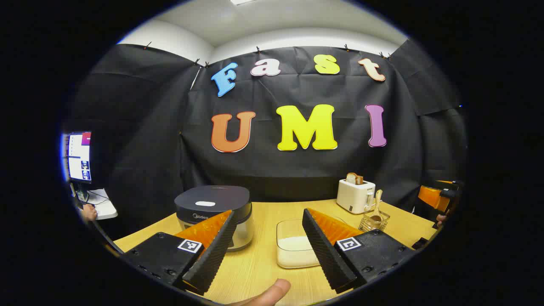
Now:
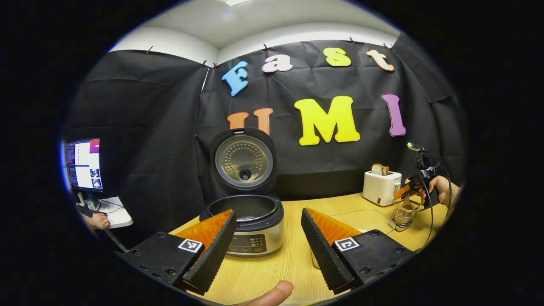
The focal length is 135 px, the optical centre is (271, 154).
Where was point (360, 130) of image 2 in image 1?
[338, 139]
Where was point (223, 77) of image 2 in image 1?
[213, 77]
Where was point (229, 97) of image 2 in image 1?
[216, 97]
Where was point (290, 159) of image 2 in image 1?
[267, 163]
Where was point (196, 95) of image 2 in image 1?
[185, 93]
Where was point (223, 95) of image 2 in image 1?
[211, 95]
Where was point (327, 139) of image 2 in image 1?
[304, 146]
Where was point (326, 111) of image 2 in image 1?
[306, 118]
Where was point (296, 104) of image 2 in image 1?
[277, 110]
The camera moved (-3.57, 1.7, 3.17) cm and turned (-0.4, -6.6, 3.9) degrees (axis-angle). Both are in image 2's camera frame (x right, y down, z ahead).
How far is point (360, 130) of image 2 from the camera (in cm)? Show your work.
In image 1: (338, 139)
Lens distortion: too large to triangulate
Estimated depth ~ 58.8 cm
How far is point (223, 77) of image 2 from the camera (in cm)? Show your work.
In image 1: (213, 77)
Lens distortion: too large to triangulate
Estimated depth ~ 93.4 cm
